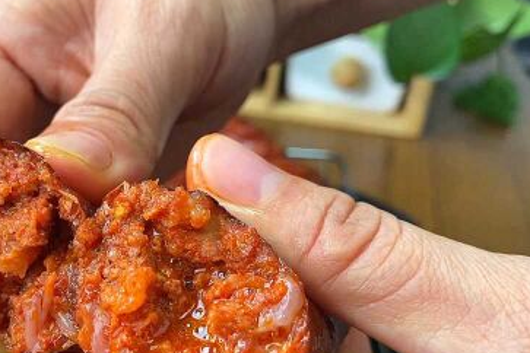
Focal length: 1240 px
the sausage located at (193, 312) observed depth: 26.9 cm.
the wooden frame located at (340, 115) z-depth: 57.6 cm.
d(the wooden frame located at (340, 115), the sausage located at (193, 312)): 32.8 cm.
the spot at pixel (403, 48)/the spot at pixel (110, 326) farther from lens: The spot at pixel (403, 48).
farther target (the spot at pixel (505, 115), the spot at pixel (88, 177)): The spot at pixel (505, 115).
